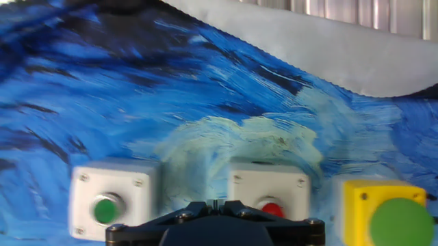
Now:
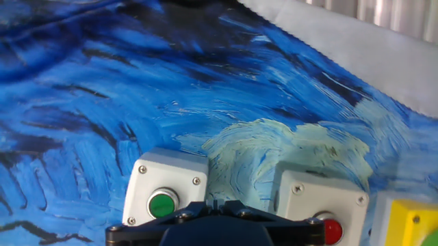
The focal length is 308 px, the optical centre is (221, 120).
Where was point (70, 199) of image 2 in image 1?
[27, 217]
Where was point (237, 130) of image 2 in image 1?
[186, 130]
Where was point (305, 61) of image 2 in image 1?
[243, 56]
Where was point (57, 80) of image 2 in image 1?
[3, 99]
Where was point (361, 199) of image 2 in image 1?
[300, 180]
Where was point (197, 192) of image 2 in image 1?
[140, 194]
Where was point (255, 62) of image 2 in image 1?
[195, 62]
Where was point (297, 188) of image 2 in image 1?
[236, 177]
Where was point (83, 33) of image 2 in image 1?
[25, 51]
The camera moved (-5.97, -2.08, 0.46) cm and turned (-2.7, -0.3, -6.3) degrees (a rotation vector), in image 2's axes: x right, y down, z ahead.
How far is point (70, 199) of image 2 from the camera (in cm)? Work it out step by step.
Same point in image 1: (27, 217)
Lens distortion: small
Without the rotation = (27, 217) rotated by (2.7, 0.3, 6.3) degrees = (23, 180)
Parallax in x = 23 − 70 = -47 px
Pixels from centre = 23 − 221 = -198 px
Depth = (focal length × move right − pixels from centre × move ahead) ÷ parallax = (308 × (-5.97) − (-198) × 0.46) ÷ (-47) = (-1838.76 − (-91.08)) ÷ (-47) = -1747.68 ÷ (-47) = 37.2 cm
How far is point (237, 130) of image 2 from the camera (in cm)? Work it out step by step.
Same point in image 1: (186, 130)
Lens distortion: small
Without the rotation = (186, 130) rotated by (2.7, 0.3, 6.3) degrees = (188, 112)
Parallax in x = 188 − 237 = -49 px
Pixels from centre = 188 − 221 = -33 px
Depth = (focal length × move right − pixels from centre × move ahead) ÷ parallax = (308 × (-5.97) − (-33) × 0.46) ÷ (-49) = (-1838.76 − (-15.18)) ÷ (-49) = -1823.58 ÷ (-49) = 37.2 cm
